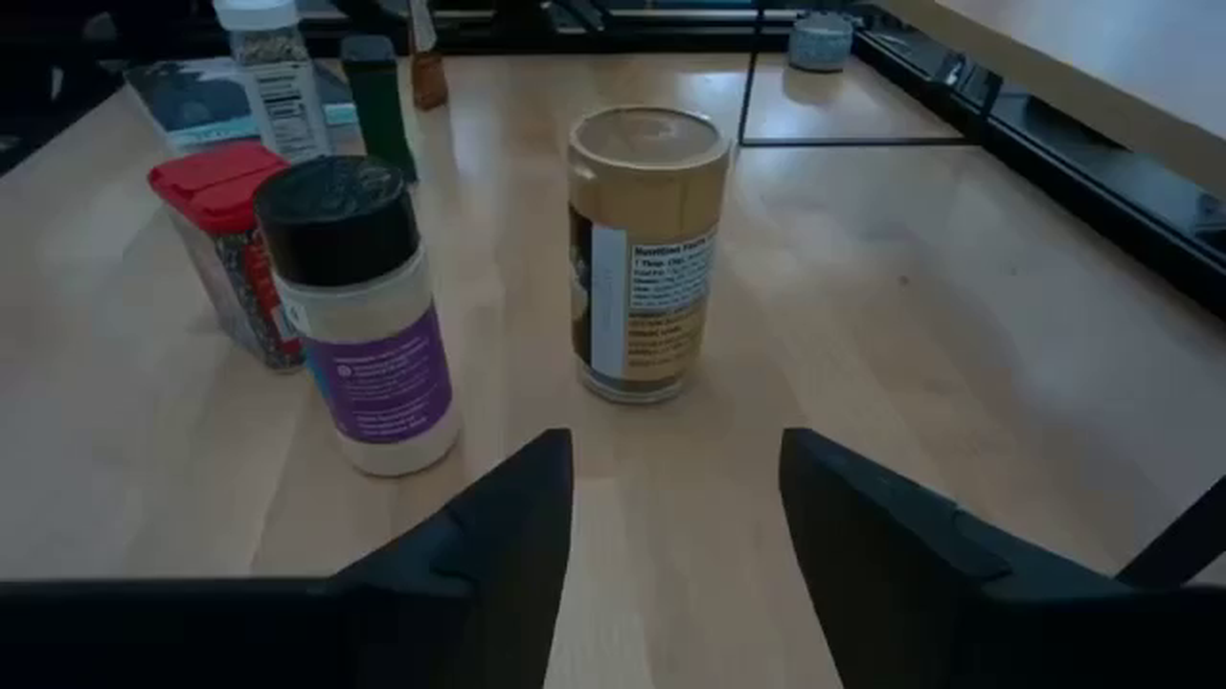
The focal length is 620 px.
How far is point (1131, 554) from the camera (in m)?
0.227
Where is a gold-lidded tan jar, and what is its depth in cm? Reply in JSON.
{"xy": [644, 249], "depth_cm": 22.3}
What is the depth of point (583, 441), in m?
0.260
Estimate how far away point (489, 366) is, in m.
0.291
